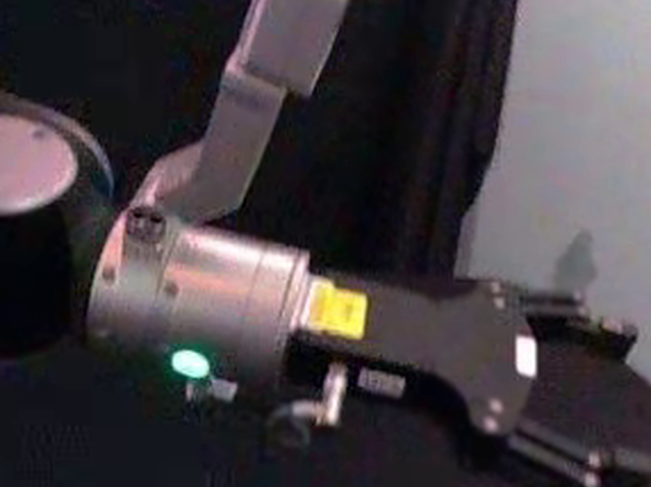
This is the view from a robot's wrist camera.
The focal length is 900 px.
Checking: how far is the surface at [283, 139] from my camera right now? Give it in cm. The distance between the lens and the surface at [283, 139] is 96.0 centimeters.
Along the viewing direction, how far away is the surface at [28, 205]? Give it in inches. Seen from the camera, the surface at [28, 205] lies at a depth of 13.0 inches.
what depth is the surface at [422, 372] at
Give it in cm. Measured from the camera, the surface at [422, 372] is 34.0 centimeters away.
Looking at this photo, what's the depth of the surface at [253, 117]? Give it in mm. The distance between the lens and the surface at [253, 117] is 295 millimeters.
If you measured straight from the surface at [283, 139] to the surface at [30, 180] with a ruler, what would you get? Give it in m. The estimated distance from the surface at [30, 180] to the surface at [283, 139] is 0.630 meters.
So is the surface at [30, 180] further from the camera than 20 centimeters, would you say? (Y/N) Y
